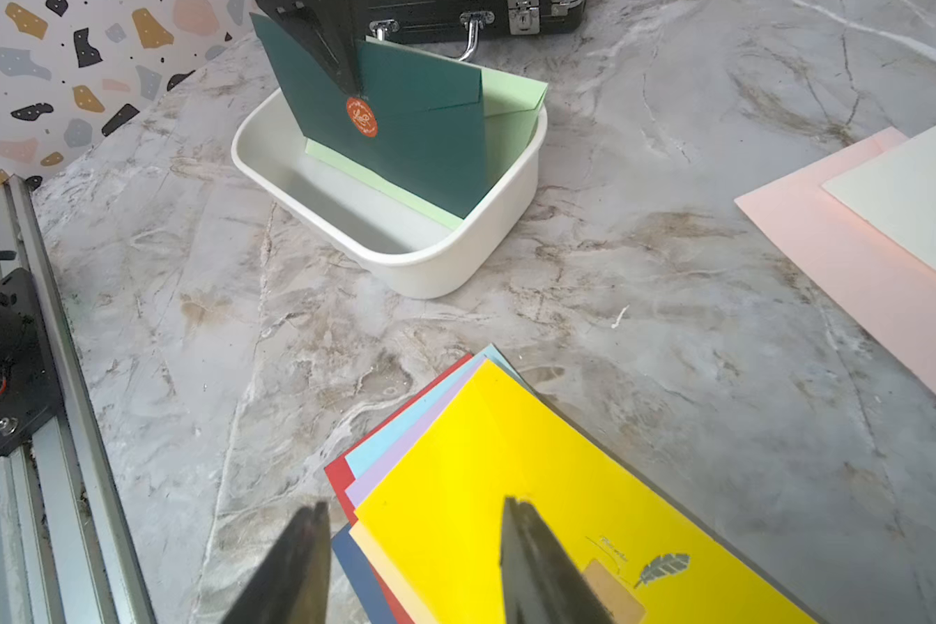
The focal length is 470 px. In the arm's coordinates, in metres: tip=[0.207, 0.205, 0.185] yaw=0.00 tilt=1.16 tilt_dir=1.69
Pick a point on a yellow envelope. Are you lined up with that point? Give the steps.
Yellow envelope: pixel (517, 460)
Spot straight below the gripper: (515, 606)
Gap right in the image ≈ 0.010 m
Gap up in the image ≈ 0.059 m
Image right, in the arm's axes = (cos(yaw), sin(yaw)) = (cos(0.00), sin(0.00)) = (1.000, 0.000)
Image up, in the arm's axes = (-sin(yaw), cos(yaw)) = (0.000, 1.000)
Move = gap right × image right + gap up × image up = 0.010 × (1.000, 0.000) + 0.059 × (0.000, 1.000) = (0.010, 0.059) m
Target = tip + move = (0.207, 0.205) + (0.010, 0.059) = (0.217, 0.264) m
Length of the move = √(0.010² + 0.059²) = 0.060 m
Lined up (within 0.02 m)? 0.060 ≥ 0.02, so no
